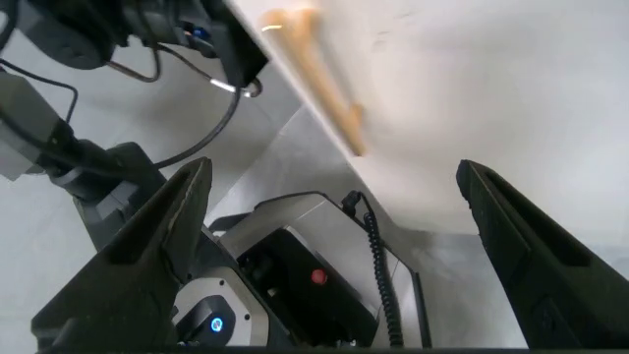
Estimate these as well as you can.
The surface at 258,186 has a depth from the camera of 969mm.
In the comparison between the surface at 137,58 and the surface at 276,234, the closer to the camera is the surface at 137,58.
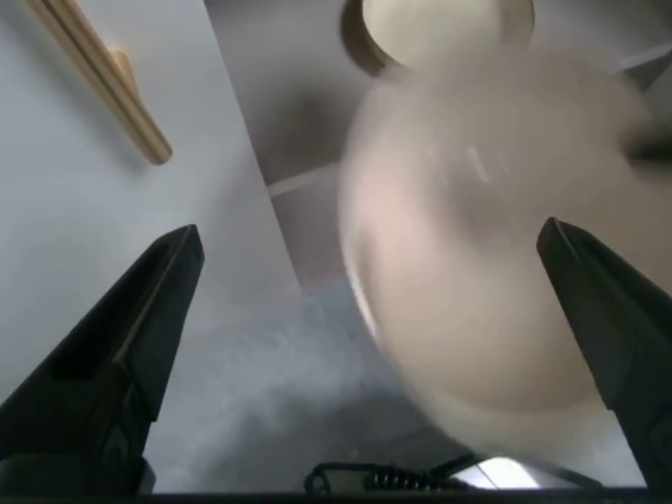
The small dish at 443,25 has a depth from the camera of 371mm.
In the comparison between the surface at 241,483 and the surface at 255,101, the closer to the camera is the surface at 255,101.
